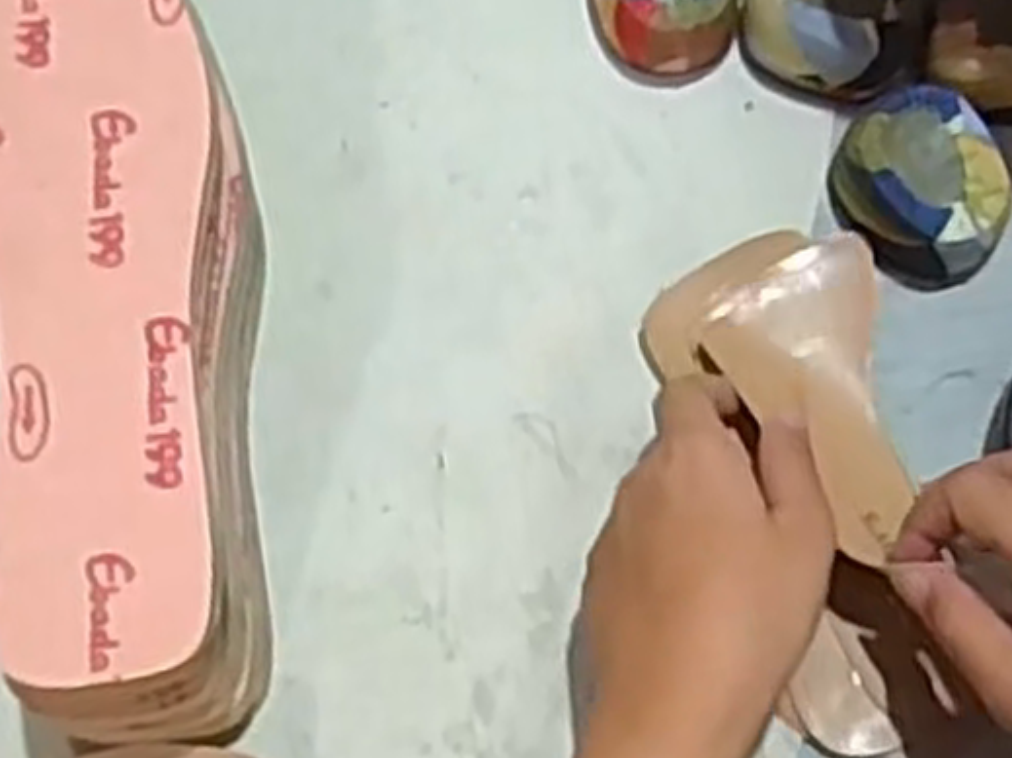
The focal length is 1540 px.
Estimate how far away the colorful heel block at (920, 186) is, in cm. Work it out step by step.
Edge pixels: (919, 83), (919, 288)
Real size ≈ 6.9 cm
Size in the image = 288 - 83 = 205 px
Distance = focal length · real size / size in the image = 1540 · 6.9 / 205 = 51.8 cm
